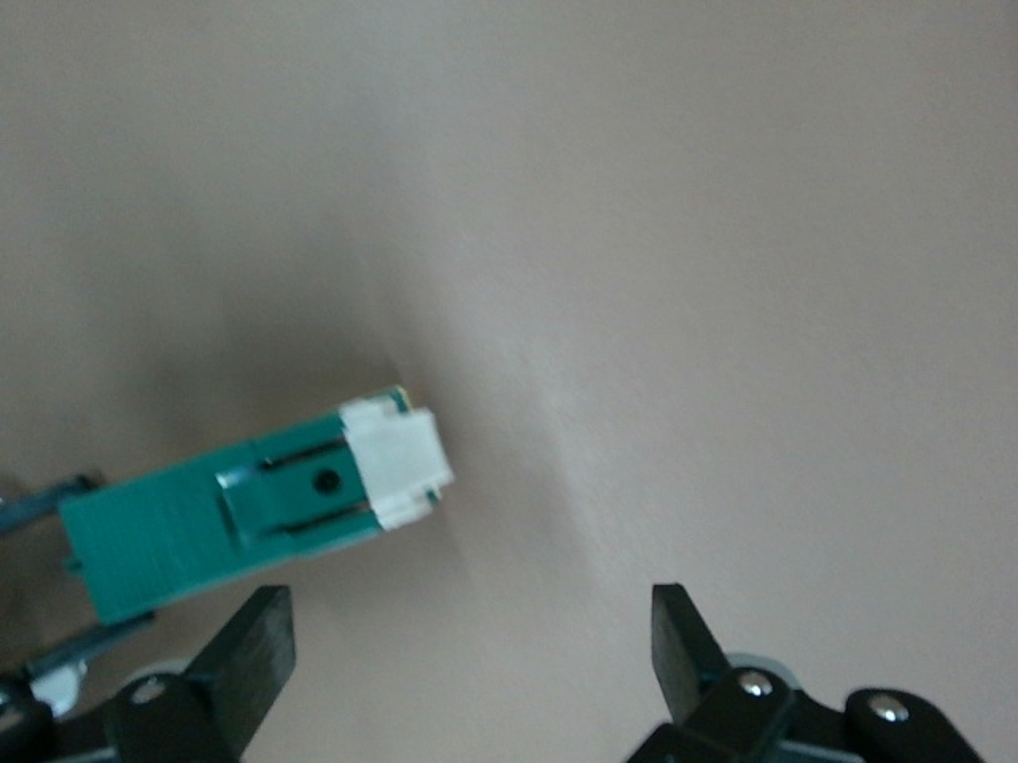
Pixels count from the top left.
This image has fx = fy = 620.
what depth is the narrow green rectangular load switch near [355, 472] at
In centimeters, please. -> Around 19.7 centimeters.
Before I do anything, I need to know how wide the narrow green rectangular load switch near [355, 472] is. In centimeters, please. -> Somewhere near 4.3 centimeters.
